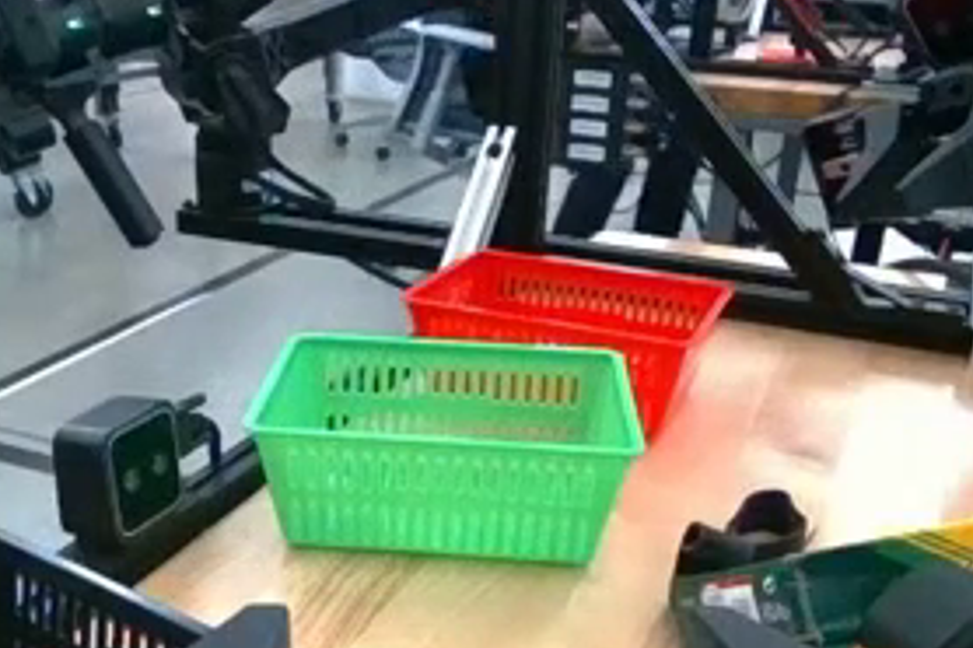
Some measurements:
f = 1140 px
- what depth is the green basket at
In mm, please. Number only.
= 431
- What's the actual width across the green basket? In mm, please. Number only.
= 144
